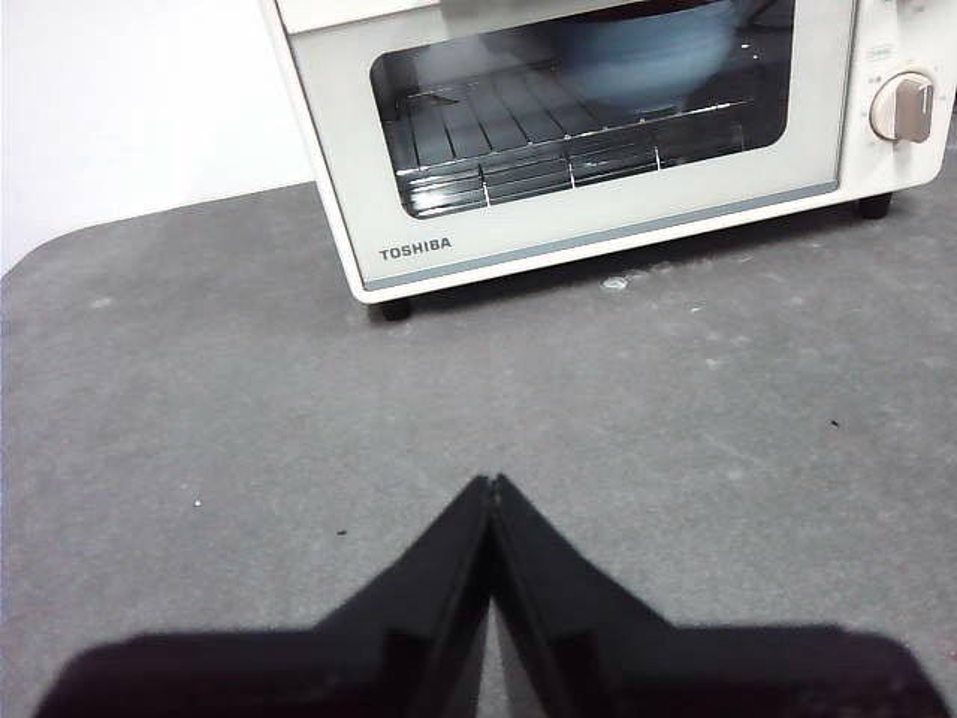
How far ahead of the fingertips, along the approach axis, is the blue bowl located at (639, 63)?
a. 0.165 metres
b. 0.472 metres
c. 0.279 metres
c
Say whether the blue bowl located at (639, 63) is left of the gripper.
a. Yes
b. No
b
